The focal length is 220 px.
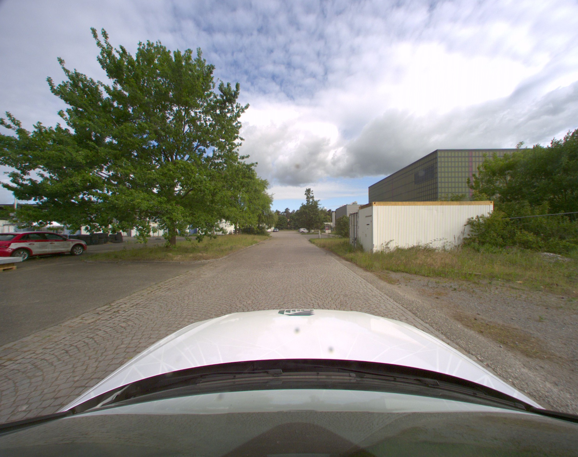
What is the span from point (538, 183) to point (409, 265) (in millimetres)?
10950

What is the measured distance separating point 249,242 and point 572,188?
2149cm

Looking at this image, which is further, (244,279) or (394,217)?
(394,217)

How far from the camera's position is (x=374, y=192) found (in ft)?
146

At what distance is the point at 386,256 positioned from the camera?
30.0 feet

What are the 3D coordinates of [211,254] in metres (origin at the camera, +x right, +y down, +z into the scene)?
(-4.61, 1.55, 12.24)

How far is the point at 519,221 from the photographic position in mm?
11136

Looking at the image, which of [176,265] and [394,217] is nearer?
[176,265]

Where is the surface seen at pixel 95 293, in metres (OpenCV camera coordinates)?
(-5.07, 1.67, 5.53)

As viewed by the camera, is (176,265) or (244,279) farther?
(176,265)

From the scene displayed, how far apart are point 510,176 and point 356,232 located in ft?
37.6

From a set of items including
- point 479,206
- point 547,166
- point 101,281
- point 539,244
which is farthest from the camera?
point 547,166

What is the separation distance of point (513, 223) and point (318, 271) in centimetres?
1144

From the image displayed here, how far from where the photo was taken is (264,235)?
37.6 metres

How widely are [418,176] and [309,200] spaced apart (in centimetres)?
4009

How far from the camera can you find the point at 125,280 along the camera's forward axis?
6994 mm

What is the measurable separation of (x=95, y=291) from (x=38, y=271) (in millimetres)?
5909

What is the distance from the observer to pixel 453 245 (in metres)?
10.9

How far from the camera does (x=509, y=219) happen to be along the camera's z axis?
393 inches

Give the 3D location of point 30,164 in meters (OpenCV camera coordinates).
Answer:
(-9.49, -2.25, 7.82)

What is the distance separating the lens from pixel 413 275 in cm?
694

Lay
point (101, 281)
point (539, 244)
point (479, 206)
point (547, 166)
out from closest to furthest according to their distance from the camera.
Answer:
point (101, 281) < point (539, 244) < point (479, 206) < point (547, 166)

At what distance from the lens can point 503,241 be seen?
1021cm
